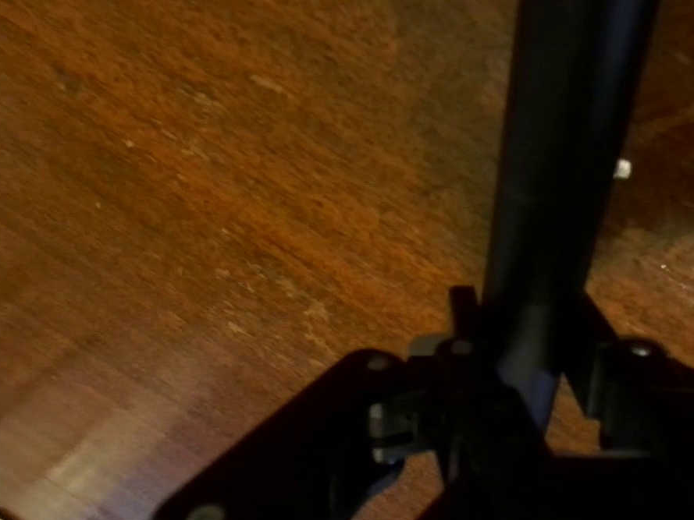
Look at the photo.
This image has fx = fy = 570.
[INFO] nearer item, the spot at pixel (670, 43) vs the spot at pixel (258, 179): spot at pixel (670, 43)
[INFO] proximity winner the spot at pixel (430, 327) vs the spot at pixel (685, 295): spot at pixel (685, 295)
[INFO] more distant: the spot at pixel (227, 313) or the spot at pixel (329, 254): spot at pixel (227, 313)
